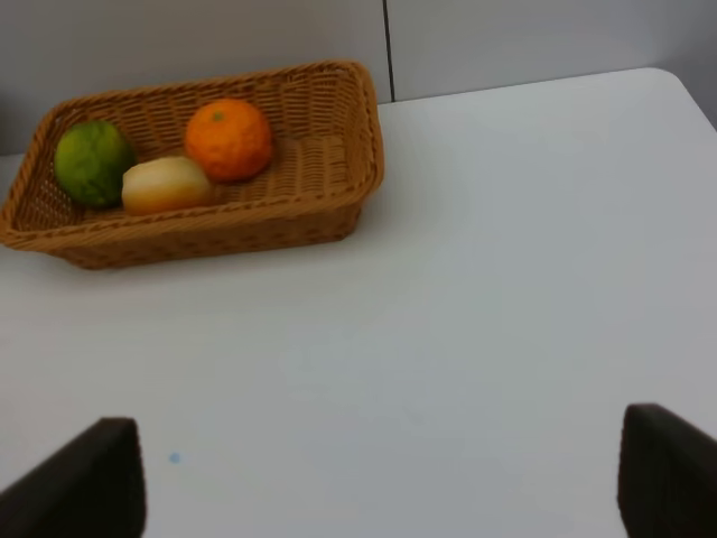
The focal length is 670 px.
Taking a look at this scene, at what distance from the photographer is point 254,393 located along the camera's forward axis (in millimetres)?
455

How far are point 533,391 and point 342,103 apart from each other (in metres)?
0.32

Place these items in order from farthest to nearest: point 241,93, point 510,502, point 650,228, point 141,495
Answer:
point 241,93
point 650,228
point 510,502
point 141,495

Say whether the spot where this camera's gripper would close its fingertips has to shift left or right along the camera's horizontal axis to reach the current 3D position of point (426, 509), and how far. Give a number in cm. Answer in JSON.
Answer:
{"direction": "right", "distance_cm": 3.4}

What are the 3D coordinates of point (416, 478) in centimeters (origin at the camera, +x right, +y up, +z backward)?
(3.4, -11.9, -39.7)

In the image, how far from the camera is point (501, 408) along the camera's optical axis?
422mm

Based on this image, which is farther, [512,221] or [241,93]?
[241,93]

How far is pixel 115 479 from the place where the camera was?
0.352 ft

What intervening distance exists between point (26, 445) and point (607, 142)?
0.51 m

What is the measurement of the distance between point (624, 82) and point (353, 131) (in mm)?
275

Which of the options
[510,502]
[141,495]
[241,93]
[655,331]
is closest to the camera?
[141,495]

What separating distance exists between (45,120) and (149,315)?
0.22 meters

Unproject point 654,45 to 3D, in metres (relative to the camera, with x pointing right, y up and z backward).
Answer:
(0.281, 0.216, -0.647)

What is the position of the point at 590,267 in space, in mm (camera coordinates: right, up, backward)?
(170, 5, -495)

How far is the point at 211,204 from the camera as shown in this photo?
53.7 cm

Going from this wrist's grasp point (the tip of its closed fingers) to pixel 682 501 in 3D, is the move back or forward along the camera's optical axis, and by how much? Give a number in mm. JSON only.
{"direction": "back", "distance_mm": 21}

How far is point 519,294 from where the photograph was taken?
1.596ft

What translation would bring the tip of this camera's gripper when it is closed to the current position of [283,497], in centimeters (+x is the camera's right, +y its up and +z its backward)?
(-4.8, -10.1, -28.1)

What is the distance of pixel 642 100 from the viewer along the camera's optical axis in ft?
2.07

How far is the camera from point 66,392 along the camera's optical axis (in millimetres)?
477

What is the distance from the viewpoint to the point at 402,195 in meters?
0.58

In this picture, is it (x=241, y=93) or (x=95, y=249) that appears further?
(x=241, y=93)

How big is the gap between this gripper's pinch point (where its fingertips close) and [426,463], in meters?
0.30

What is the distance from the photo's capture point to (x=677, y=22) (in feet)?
2.07

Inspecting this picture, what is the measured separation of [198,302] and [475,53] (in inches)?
13.73

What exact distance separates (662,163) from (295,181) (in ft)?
1.01

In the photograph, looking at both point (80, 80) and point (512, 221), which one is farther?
point (80, 80)
